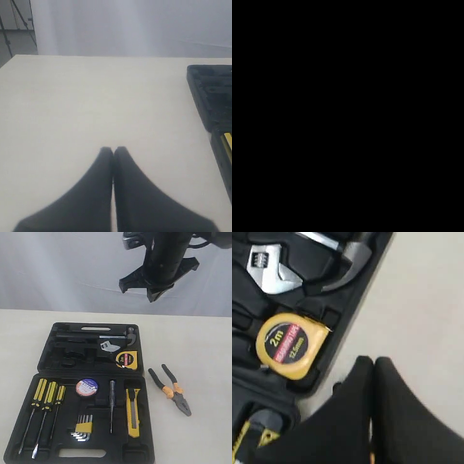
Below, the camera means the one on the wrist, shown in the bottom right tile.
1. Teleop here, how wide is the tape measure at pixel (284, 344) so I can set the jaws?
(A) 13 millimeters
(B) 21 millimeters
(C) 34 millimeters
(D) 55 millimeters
D
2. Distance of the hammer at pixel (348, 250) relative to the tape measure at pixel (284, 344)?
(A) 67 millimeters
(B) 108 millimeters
B
